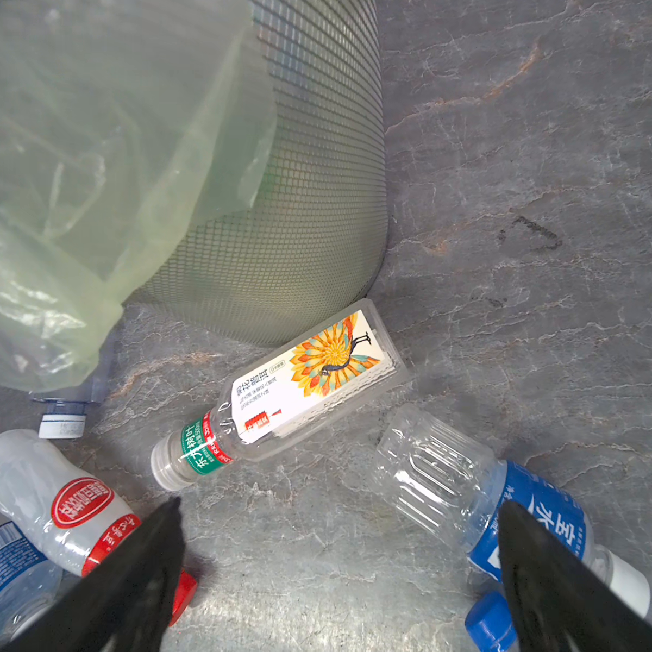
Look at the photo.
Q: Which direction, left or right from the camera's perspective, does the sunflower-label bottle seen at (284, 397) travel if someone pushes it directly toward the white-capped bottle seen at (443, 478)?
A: right
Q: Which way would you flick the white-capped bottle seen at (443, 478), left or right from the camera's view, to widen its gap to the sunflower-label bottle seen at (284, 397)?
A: right
